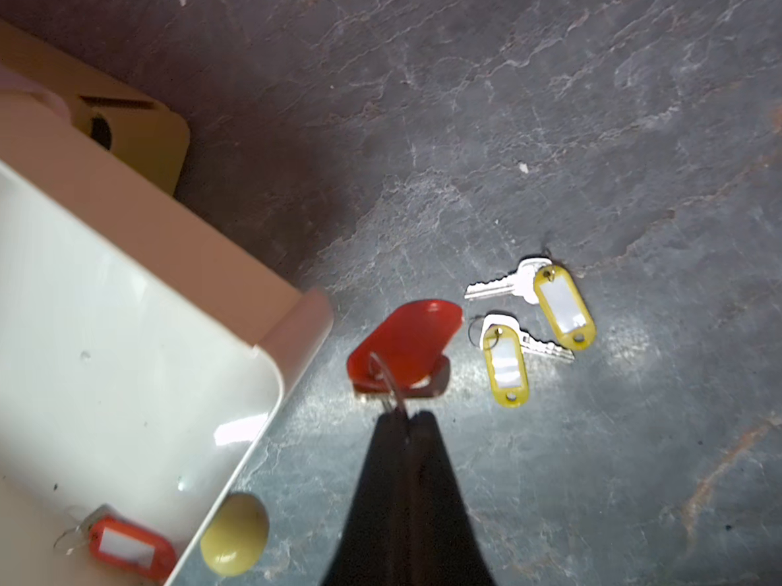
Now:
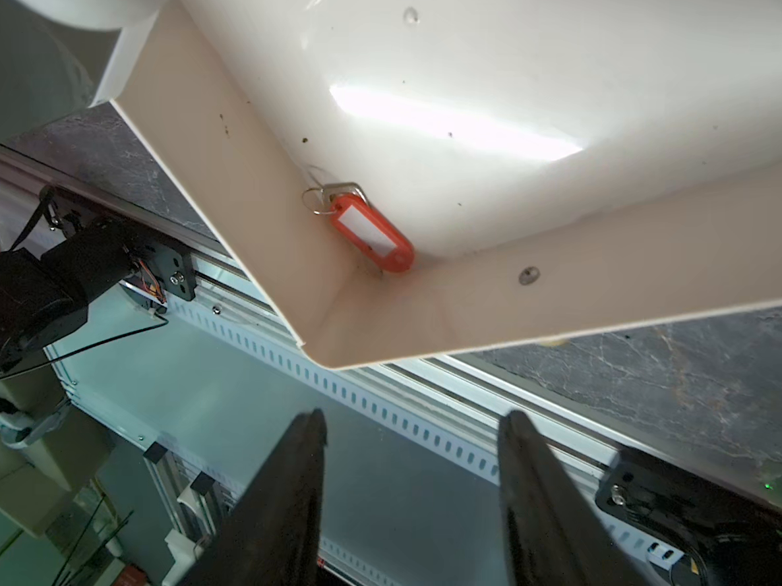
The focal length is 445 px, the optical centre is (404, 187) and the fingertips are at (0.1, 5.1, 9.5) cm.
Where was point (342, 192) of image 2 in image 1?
[96, 519]
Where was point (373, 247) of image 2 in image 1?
[138, 561]
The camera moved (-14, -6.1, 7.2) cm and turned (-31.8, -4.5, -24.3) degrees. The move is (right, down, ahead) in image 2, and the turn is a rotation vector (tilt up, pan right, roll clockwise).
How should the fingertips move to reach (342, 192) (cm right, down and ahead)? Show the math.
Match in image 1: (96, 519)
Lens distortion: small
Without the rotation = (96, 519) rotated by (31.8, 4.5, 24.3) degrees = (140, 111)
Disparity in x = 140 - 342 = -202 px
Pixels from centre = 140 - 404 = -264 px
Depth = (focal length * move right - pixels from centre * move ahead) / disparity = (445 * (-14) - (-264) * 7.2) / (-202) = (-6230 - (-1900.8)) / (-202) = -4329.2 / (-202) = 21.4 cm
Right of the camera = (x - centre x) * depth / focal length = (342 - 404) * 21.4 / 445 = -3.0 cm
Down from the camera = (y - centre y) * depth / focal length = (192 - 187) * 21.4 / 445 = 0.2 cm
From the fingertips = (right, down, depth) - fingertips = (-3.0, 0.2, 21.4) - (0.1, 5.1, 9.5) = (-3.1, -4.9, 11.9) cm
Between the fingers? no
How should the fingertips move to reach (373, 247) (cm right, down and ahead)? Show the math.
Match in image 1: (138, 561)
Lens distortion: small
Without the rotation = (138, 561) rotated by (31.8, 4.5, 24.3) degrees = (169, 153)
Disparity in x = 169 - 373 = -204 px
Pixels from centre = 169 - 404 = -235 px
Depth = (focal length * move right - pixels from centre * move ahead) / disparity = (445 * (-14) - (-235) * 7.2) / (-204) = (-6230 - (-1692)) / (-204) = -4538 / (-204) = 22.2 cm
Right of the camera ~ -1.5 cm
Down from the camera ~ 2.8 cm
From the fingertips = (right, down, depth) - fingertips = (-1.5, 2.8, 22.2) - (0.1, 5.1, 9.5) = (-1.6, -2.3, 12.7) cm
Between the fingers? no
